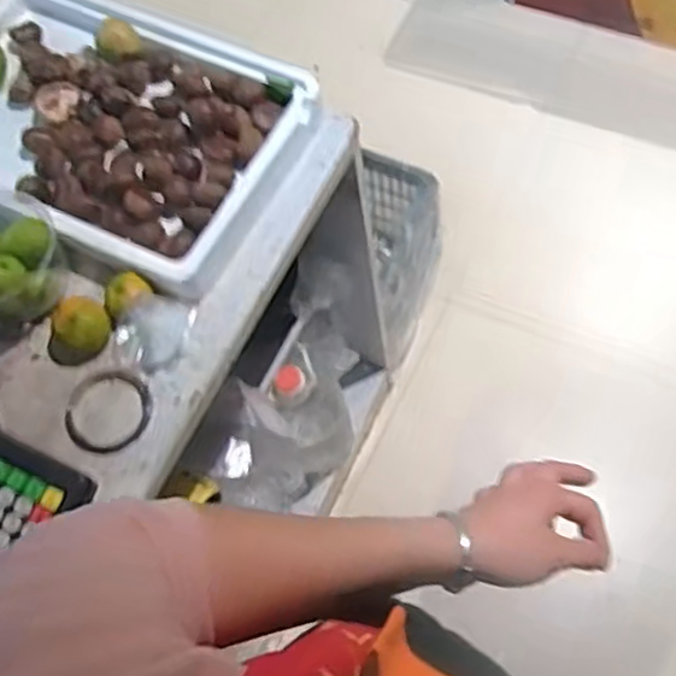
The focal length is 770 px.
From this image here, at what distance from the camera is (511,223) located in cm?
185.4

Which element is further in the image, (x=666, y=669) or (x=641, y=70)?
(x=641, y=70)

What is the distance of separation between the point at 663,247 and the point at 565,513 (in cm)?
137.2

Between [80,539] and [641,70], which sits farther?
[641,70]

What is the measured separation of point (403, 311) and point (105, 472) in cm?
87.9

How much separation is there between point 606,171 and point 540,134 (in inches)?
7.27

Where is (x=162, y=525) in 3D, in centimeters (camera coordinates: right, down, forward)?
(-9.6, 10.6, 43.6)

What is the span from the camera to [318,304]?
1.223m

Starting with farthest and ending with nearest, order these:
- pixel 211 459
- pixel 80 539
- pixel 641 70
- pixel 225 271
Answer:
1. pixel 641 70
2. pixel 211 459
3. pixel 225 271
4. pixel 80 539

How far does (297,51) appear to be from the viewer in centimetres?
210.5

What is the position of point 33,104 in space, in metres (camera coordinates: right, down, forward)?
(-0.347, -0.267, 0.956)

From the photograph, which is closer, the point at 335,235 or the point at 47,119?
the point at 47,119

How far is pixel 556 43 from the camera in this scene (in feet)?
6.331

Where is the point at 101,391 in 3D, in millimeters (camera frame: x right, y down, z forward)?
(-238, 57, 819)

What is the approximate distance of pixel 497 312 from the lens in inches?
64.04

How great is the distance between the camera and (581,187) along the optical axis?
179.2 cm

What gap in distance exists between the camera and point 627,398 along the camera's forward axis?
1.583m

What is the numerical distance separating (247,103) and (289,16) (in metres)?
1.300

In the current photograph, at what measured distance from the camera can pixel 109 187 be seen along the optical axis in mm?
886

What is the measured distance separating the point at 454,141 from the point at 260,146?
1.149m

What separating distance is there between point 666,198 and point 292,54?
103.0cm

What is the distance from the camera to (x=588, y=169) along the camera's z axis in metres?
1.787

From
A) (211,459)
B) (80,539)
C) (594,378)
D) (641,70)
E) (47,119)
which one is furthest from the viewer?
(641,70)
